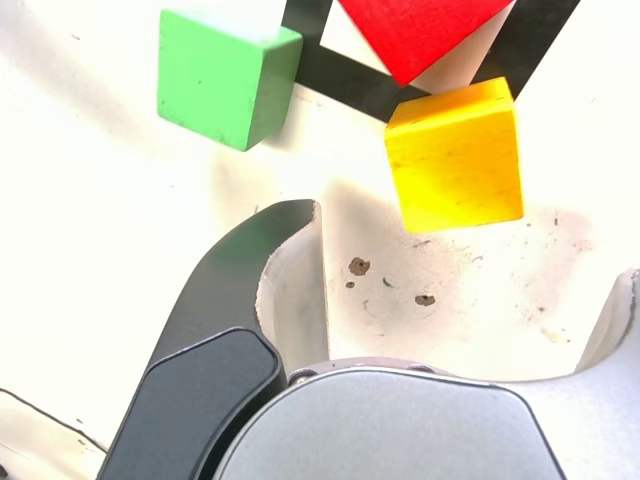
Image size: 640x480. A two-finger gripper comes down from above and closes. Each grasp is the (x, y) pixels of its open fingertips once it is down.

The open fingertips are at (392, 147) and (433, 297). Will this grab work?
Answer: No

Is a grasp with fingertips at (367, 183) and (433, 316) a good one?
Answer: No

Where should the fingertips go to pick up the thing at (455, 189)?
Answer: [[378, 162], [546, 127]]

